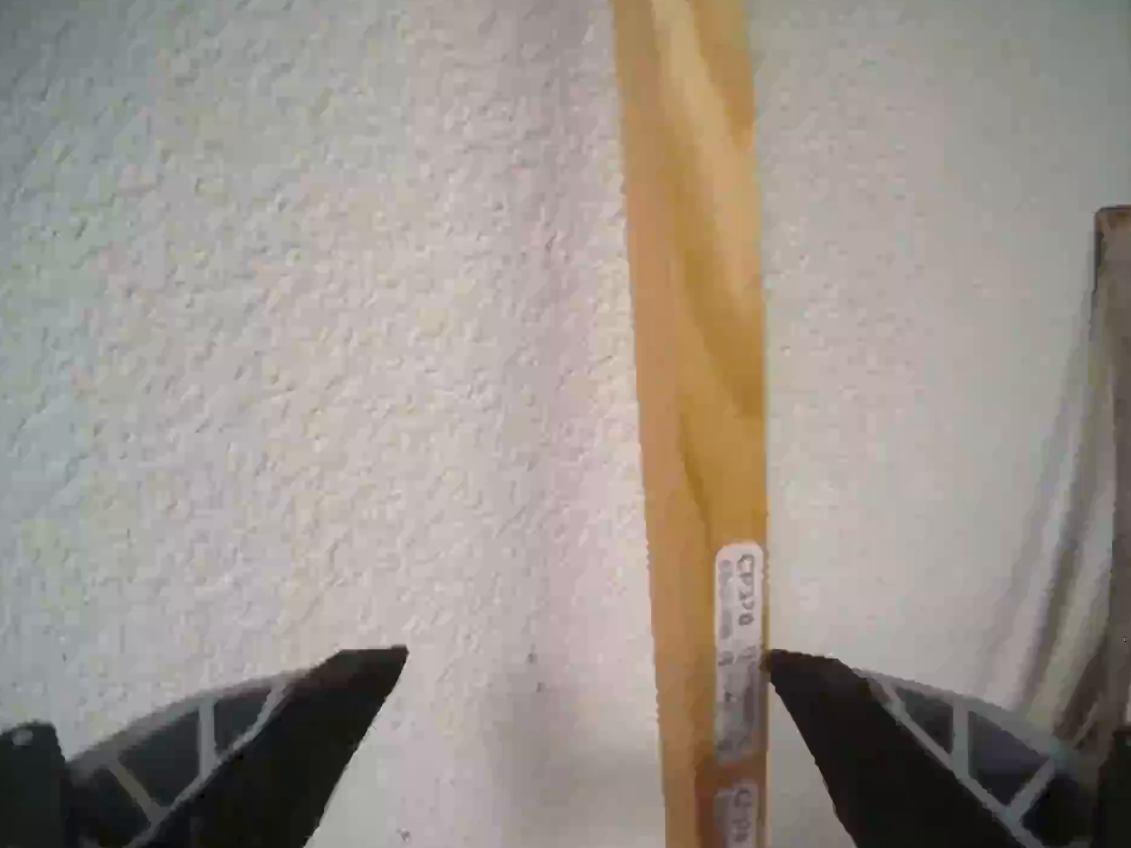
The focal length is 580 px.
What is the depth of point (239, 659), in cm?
15.6
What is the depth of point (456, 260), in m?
0.142
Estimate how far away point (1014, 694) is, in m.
0.417
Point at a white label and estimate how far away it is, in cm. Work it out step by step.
Location: (740, 561)
Edge pixels: (739, 542), (739, 760)
Size in pixels = 760 - 542 = 218 px
Real size ≈ 4.6 cm
Depth = focal length · real size / size in pixels = 580 · 4.6 / 218 = 12.2 cm
